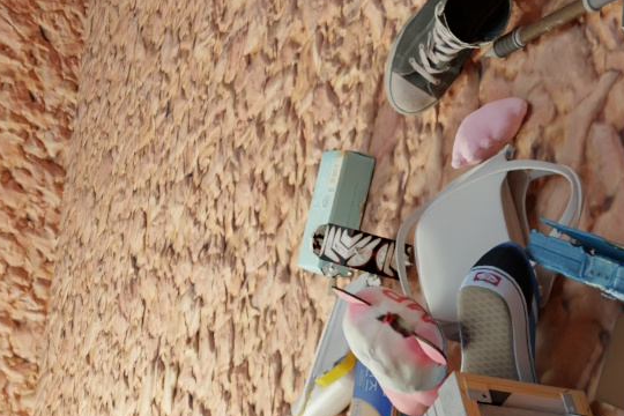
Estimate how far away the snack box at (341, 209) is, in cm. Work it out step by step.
Opposite edges: (350, 150), (320, 275)
Real size ≈ 18.0 cm
Apparent size = sqrt((350 - 320)^2 + (275 - 150)^2) = 129 px
Focal length ≈ 1060 px
Depth = focal length * real size / apparent size = 1060 * 18.0 / 129 = 147.9 cm
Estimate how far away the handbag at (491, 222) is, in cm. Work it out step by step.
Opposite edges: (406, 292), (565, 165)
Real size ≈ 21.4 cm
Apparent size = sqrt((565 - 406)^2 + (292 - 165)^2) = 203 px
Depth = focal length * real size / apparent size = 1060 * 21.4 / 203 = 111.7 cm
